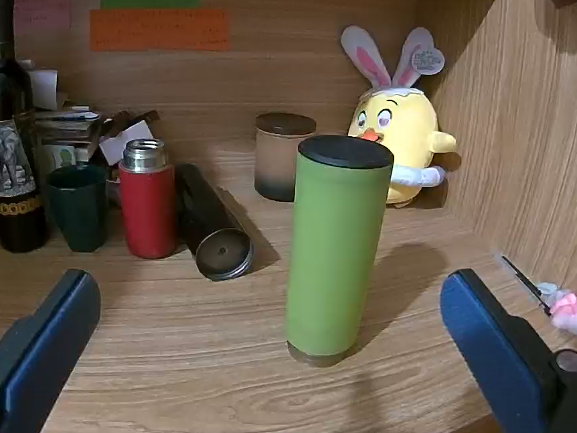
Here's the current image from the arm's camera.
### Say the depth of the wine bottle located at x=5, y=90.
36.3 centimeters

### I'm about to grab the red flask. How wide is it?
5.9 centimeters

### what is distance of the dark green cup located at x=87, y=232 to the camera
42.7 centimeters

